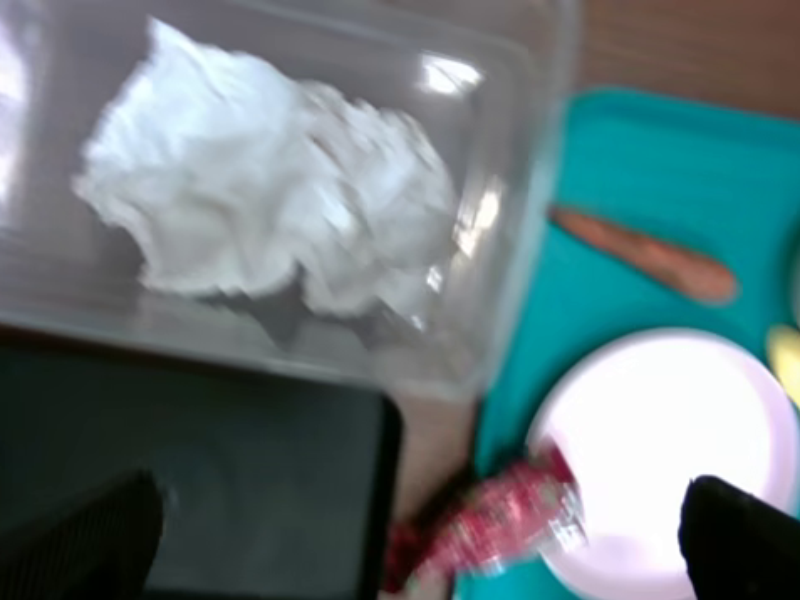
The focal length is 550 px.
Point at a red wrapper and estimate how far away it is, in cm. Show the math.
Position in the image: (515, 517)
Opposite edges: (387, 555), (575, 492)
Apparent size = sqrt((575 - 387)^2 + (555 - 492)^2) = 198 px
Actual size ≈ 12.5 cm
Depth = focal length * actual size / apparent size = 550 * 12.5 / 198 = 34.7 cm
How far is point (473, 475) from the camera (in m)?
0.351
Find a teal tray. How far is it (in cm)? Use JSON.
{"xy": [716, 176], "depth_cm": 34.6}
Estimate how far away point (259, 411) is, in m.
0.332
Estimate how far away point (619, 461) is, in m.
0.361
